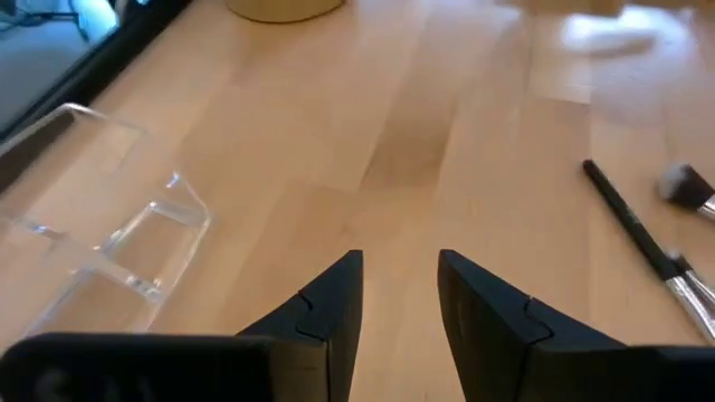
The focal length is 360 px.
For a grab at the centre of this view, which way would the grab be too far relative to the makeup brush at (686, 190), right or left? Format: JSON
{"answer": "left"}
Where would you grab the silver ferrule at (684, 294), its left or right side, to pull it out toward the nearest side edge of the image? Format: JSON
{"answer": "right"}
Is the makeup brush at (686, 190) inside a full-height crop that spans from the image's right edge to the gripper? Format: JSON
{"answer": "yes"}
